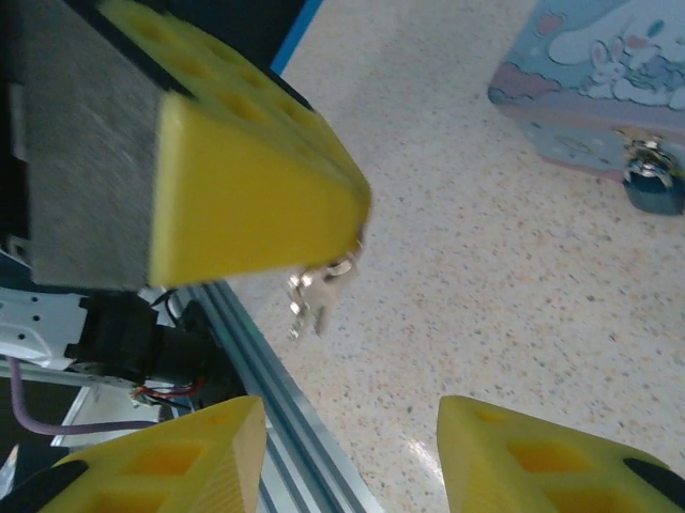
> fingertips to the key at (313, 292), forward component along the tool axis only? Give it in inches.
0.4
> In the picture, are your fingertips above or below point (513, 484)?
above
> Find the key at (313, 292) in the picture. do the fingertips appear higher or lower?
lower
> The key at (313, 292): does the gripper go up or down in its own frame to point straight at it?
up
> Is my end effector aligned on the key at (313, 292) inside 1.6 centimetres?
no
